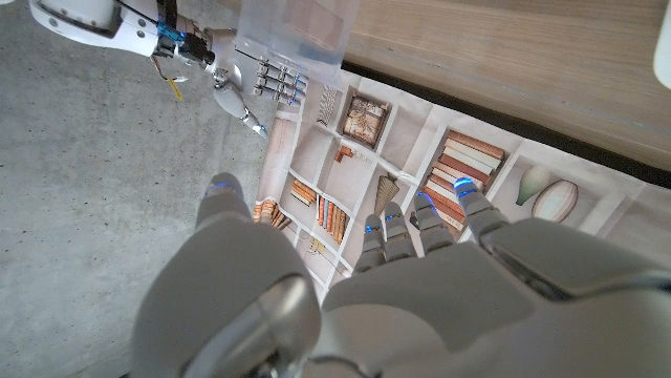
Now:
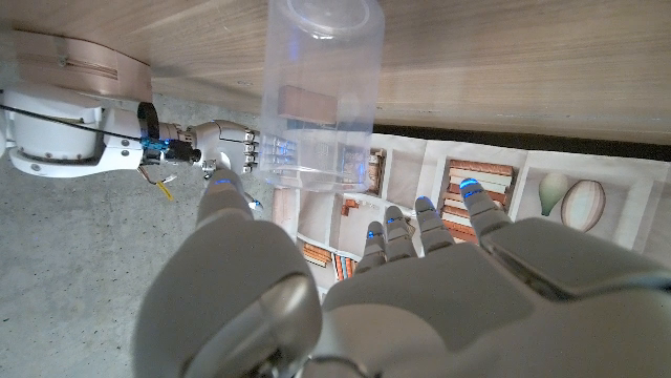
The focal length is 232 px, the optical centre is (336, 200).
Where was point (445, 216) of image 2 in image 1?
[430, 185]
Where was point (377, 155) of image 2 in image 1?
[383, 109]
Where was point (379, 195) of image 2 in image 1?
[374, 149]
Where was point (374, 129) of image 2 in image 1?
[386, 79]
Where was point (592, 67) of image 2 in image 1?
[577, 33]
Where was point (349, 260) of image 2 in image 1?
[332, 205]
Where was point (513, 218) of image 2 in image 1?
[488, 200]
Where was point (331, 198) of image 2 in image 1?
[329, 141]
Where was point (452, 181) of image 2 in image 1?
[445, 151]
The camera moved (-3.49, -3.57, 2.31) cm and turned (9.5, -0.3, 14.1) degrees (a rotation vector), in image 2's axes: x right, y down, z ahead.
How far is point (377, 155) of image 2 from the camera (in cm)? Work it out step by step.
In image 1: (383, 109)
Lens distortion: small, but non-square pixels can throw off triangulation
Estimated depth ≈ 70.7 cm
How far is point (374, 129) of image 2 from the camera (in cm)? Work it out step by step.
In image 1: (386, 79)
Lens distortion: small, but non-square pixels can throw off triangulation
Estimated depth ≈ 70.6 cm
